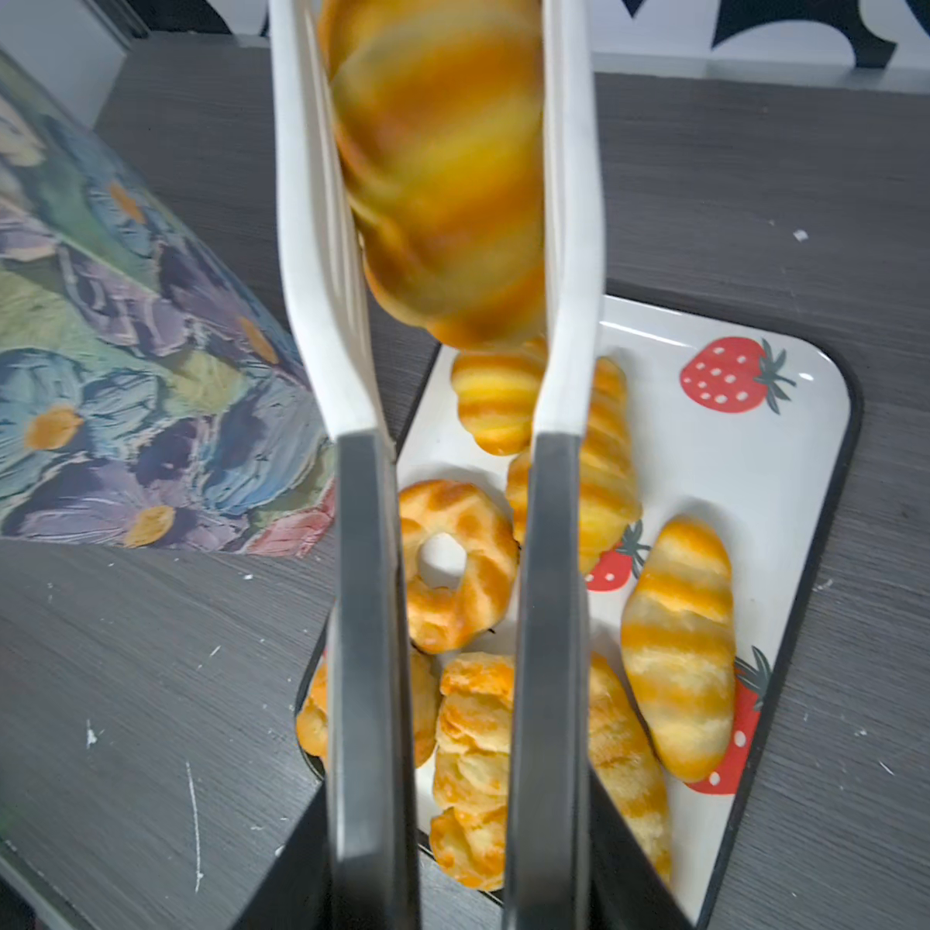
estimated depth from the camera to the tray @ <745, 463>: 31.7 centimeters.
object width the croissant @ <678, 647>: 5.8 centimeters.
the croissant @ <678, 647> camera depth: 27.4 centimeters.
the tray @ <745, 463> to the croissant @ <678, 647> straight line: 11.7 centimeters.
